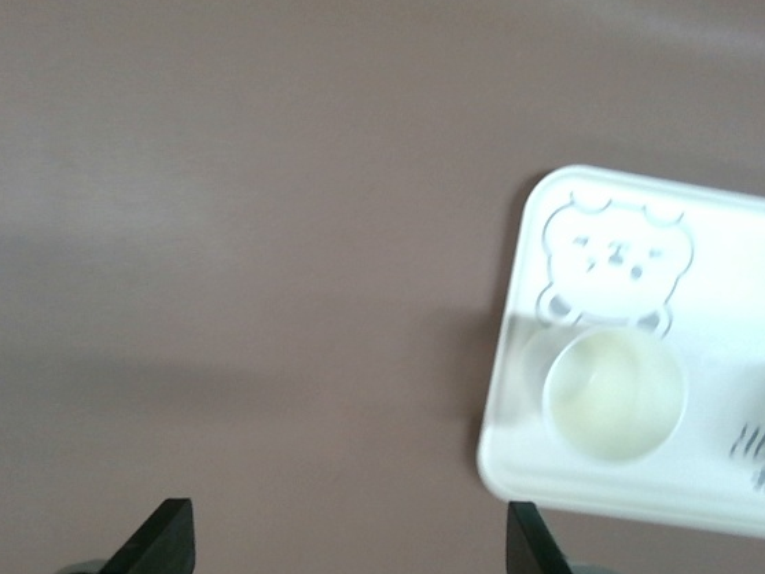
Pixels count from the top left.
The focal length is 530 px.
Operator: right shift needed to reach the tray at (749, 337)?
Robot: yes
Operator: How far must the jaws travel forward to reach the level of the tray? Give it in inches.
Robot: I'd say 7.8 in.
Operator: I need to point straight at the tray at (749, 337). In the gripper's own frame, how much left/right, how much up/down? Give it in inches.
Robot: The gripper should go 10.2 in right and 1.5 in up.
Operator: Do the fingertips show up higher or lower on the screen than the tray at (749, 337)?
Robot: In the picture, the fingertips appear lower than the tray at (749, 337).
